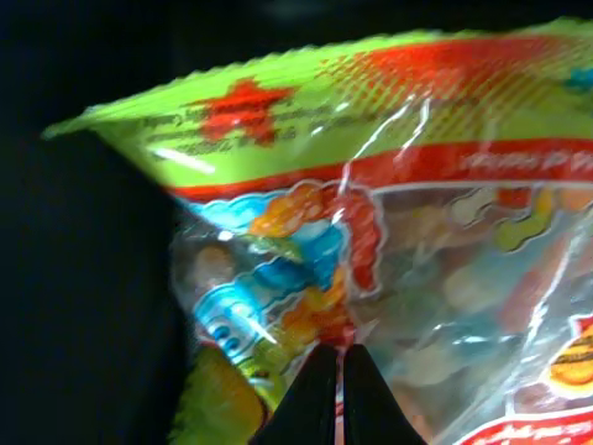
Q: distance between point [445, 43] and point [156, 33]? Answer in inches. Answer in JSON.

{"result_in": 2.7}

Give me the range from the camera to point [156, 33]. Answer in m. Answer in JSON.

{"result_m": 0.100}

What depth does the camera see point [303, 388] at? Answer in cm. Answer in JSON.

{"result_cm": 7.0}

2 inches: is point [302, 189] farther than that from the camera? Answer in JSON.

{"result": true}

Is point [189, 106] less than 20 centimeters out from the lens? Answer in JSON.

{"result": true}

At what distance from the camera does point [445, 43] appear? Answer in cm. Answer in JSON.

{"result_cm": 7.1}

